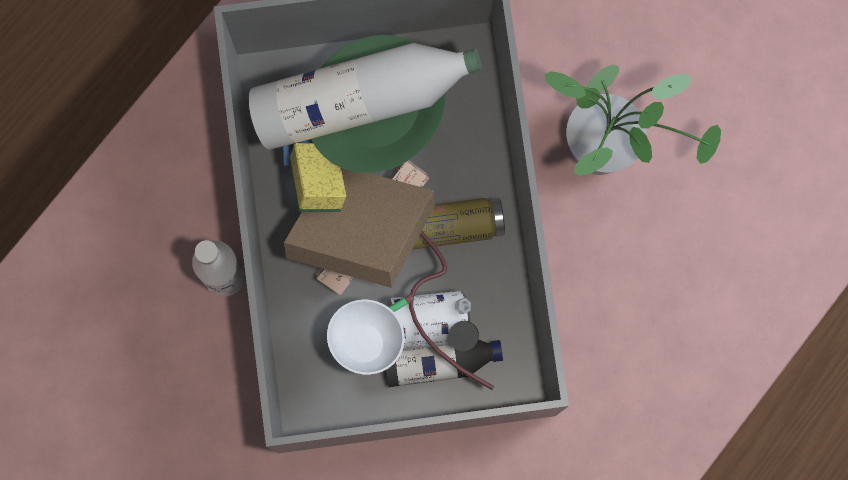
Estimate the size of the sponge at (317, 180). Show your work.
Real size ≈ 9.8 cm
Edges: (311, 143), (323, 211)
Size in pixels = sqrt((323 - 311)^2 + (211 - 143)^2) = 69 px
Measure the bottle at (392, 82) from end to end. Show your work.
Real size ≈ 31.6 cm
Edges: (252, 120), (479, 59)
Size in pixels = sqrt((479 - 252)^2 + (120 - 59)^2) = 235 px
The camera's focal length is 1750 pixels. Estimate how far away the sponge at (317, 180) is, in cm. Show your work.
Depth = focal length * real size / size in pixels = 1750 * 9.8 / 69 = 248.6 cm
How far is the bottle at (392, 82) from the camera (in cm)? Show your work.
Depth = focal length * real size / size in pixels = 1750 * 31.6 / 235 = 235.3 cm
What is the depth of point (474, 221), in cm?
249.0
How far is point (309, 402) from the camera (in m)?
2.506
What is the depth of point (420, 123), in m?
2.381
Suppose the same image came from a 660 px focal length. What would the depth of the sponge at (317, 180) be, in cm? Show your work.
Depth = focal length * real size / size in pixels = 660 * 9.8 / 69 = 93.7 cm
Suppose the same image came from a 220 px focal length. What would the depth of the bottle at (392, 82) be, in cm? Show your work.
Depth = focal length * real size / size in pixels = 220 * 31.6 / 235 = 29.6 cm
